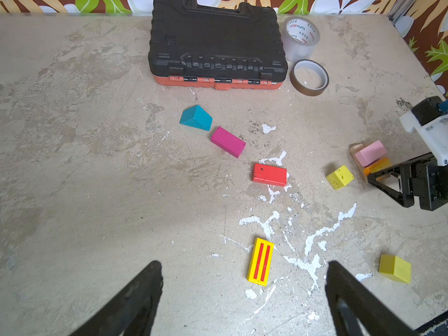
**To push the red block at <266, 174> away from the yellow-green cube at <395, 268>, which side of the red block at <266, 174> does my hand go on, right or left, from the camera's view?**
right

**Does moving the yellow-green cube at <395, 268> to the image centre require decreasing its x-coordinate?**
yes

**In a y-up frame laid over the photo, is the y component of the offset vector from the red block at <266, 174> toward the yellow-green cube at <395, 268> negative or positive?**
negative

